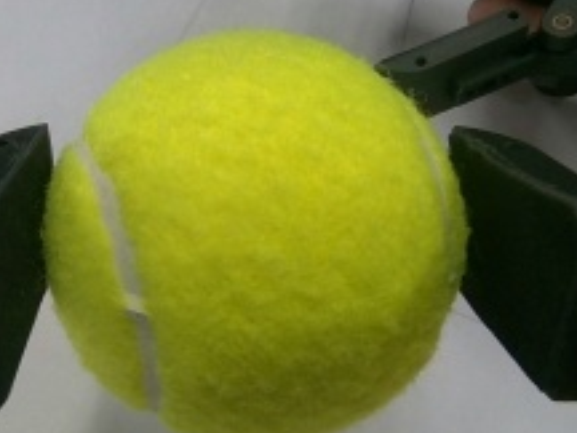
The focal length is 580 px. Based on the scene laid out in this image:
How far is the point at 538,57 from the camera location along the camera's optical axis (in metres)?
0.169

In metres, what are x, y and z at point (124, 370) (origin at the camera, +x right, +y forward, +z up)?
(-0.022, 0.074, -0.020)

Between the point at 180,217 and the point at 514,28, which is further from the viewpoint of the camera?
the point at 514,28

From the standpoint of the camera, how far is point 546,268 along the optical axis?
3.31 inches

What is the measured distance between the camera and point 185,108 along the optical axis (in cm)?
6.6

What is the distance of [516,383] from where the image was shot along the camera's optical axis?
20.3 centimetres

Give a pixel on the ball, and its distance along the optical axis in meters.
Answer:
(260,239), 0.062 meters

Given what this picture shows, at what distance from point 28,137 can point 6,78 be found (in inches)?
5.03

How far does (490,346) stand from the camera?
0.208 m

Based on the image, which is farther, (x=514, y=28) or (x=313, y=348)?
(x=514, y=28)

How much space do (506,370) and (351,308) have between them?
159mm

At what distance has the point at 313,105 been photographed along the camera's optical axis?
6.7cm

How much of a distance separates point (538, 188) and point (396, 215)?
0.097ft

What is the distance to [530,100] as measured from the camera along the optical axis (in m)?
0.297

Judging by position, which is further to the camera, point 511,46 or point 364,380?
point 511,46

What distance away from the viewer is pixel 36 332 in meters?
0.156

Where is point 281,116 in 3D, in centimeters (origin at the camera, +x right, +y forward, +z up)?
(-0.1, 6.5, 1.1)
